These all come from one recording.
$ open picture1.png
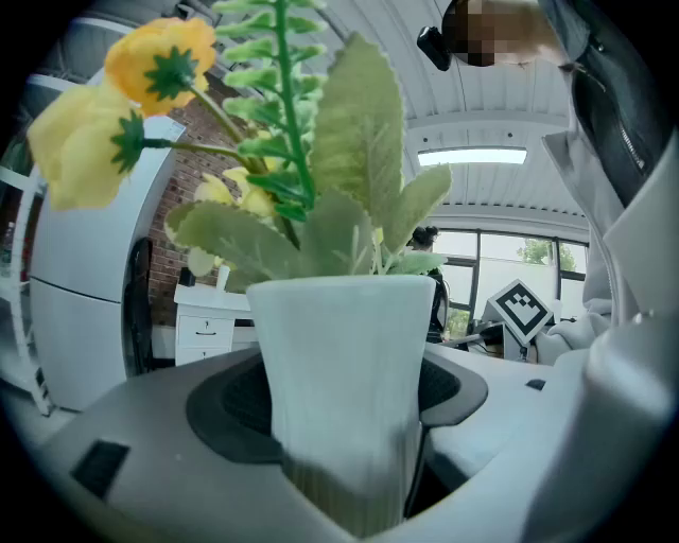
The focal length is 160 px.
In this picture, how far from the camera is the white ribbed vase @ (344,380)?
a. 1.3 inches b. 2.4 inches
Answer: b. 2.4 inches
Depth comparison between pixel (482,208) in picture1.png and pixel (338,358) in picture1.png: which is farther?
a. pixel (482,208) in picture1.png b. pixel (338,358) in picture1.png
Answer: a. pixel (482,208) in picture1.png
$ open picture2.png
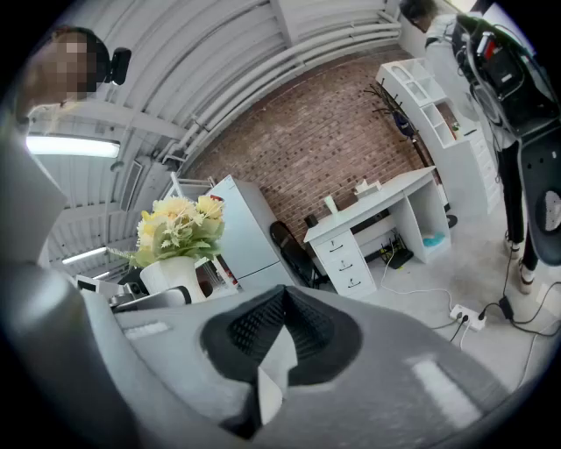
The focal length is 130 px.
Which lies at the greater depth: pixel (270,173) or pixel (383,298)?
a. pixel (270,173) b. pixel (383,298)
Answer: a. pixel (270,173)
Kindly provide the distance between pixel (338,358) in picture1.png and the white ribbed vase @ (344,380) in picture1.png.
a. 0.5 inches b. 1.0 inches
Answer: a. 0.5 inches
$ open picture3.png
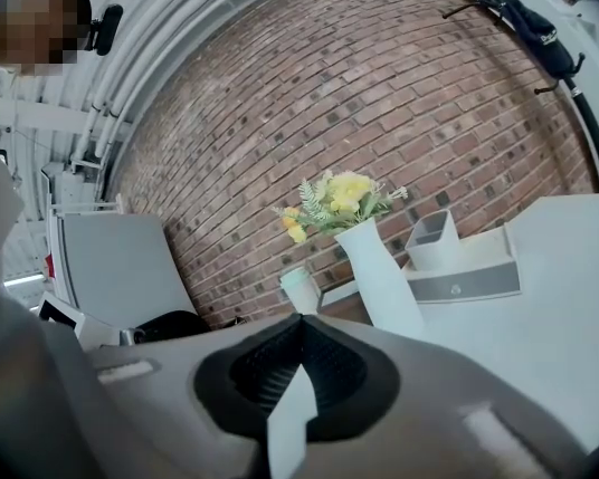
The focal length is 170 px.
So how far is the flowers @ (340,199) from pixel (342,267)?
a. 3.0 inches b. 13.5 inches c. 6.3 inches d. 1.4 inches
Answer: b. 13.5 inches
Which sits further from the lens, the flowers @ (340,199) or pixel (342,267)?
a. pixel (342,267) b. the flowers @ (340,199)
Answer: a. pixel (342,267)
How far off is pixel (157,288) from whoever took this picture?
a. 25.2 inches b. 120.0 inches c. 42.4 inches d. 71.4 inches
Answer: a. 25.2 inches
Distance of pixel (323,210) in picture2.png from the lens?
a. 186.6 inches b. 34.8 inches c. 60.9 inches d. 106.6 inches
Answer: c. 60.9 inches
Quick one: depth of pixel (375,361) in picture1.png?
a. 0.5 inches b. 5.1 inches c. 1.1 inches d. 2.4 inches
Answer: d. 2.4 inches
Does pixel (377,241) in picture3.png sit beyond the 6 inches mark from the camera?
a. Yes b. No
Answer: a. Yes
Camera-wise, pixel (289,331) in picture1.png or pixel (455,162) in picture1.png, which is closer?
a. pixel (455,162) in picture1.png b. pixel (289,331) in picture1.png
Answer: b. pixel (289,331) in picture1.png
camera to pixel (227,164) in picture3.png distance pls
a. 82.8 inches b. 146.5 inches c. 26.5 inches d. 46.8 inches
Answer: c. 26.5 inches
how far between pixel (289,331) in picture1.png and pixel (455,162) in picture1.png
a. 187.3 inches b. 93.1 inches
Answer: b. 93.1 inches
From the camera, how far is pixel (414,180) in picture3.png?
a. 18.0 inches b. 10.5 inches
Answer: a. 18.0 inches
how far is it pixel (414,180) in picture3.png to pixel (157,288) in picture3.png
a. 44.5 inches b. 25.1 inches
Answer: a. 44.5 inches
